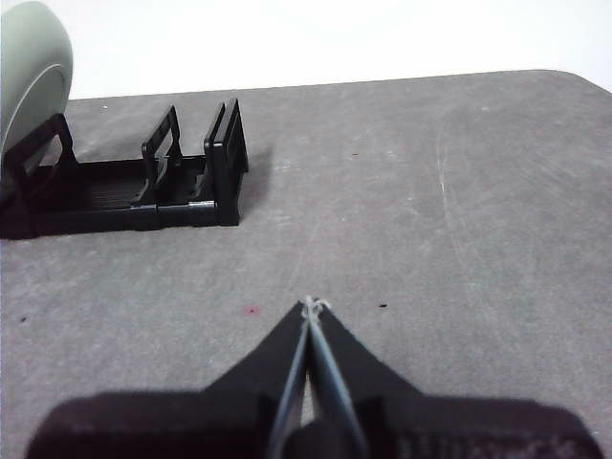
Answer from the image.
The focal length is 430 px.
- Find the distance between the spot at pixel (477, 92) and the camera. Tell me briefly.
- 65.0 cm, roughly.
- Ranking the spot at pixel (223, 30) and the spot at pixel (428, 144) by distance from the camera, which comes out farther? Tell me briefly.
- The spot at pixel (223, 30), by depth.
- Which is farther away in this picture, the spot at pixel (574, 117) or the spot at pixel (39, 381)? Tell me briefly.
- It would be the spot at pixel (574, 117).
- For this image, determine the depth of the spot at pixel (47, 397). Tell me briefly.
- The camera is 24.6 cm from the spot at pixel (47, 397).
